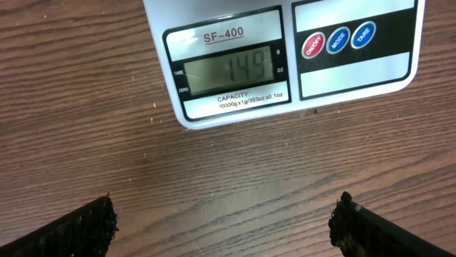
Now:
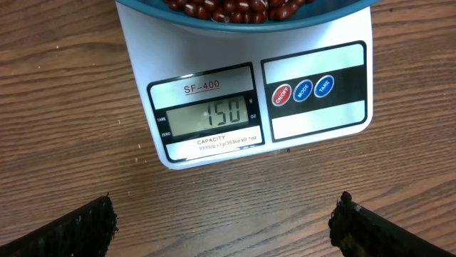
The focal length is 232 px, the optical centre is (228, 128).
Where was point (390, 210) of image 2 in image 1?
[422, 179]
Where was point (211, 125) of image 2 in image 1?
[233, 80]
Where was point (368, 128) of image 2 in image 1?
[407, 87]
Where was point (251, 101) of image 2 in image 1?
[278, 51]
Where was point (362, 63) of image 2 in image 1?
[412, 5]
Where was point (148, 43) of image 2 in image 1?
out of view
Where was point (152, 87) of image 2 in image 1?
[169, 35]
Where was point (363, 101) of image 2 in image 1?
[407, 53]
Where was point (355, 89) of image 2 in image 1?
[399, 38]
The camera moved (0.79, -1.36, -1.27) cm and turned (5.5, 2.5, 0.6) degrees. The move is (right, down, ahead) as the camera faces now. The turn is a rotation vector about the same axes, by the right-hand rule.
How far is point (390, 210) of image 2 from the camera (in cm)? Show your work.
Same point in image 1: (422, 179)
Lens distortion: small
Corrected for the turn = (422, 179) rotated by (-5.5, -2.5, -0.6) degrees = (411, 199)
Disparity in x = 411 - 390 = 21 px
Pixels from centre = 411 - 228 = 183 px
Depth = (focal length * move right - pixels from centre * move ahead) / disparity = (232 * 0.79 - 183 * (-1.27)) / 21 = (183.28 - (-232.41)) / 21 = 415.69 / 21 = 19.8 cm
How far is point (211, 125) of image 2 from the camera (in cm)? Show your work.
Same point in image 1: (233, 80)
Lens distortion: small
Corrected for the turn = (233, 80) rotated by (-5.5, -2.5, -0.6) degrees = (222, 103)
Disparity in y = 103 - 125 = -22 px
Pixels from centre = 103 - 128 = -25 px
Depth = (focal length * move down - pixels from centre * move ahead) / disparity = (232 * (-1.36) - (-25) * (-1.27)) / (-22) = (-315.52 - 31.75) / (-22) = -347.27 / (-22) = 15.8 cm
